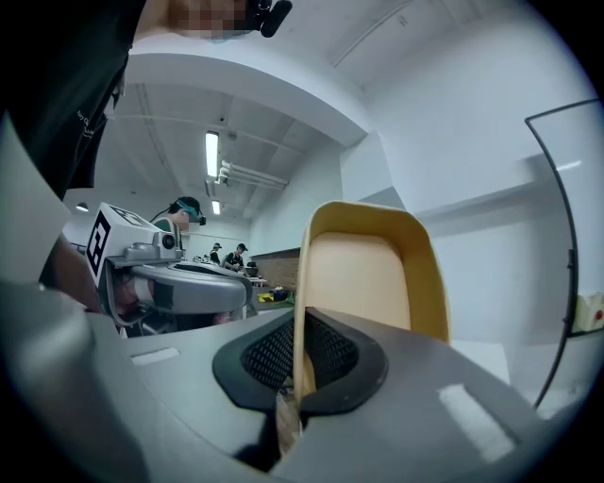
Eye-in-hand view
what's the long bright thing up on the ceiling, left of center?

It's a tube-style ceiling light that's switched on.

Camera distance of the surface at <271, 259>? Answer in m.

3.5 metres

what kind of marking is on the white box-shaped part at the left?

It has a black and white square fiducial-style marker on it.

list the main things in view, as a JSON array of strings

["yellow-tan tray", "black gripper fingers", "second gripper device with a marker", "people wearing dark caps", "ceiling lights", "ceiling pipes", "white walls", "black-framed panel"]

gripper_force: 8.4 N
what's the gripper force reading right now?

8.4 N

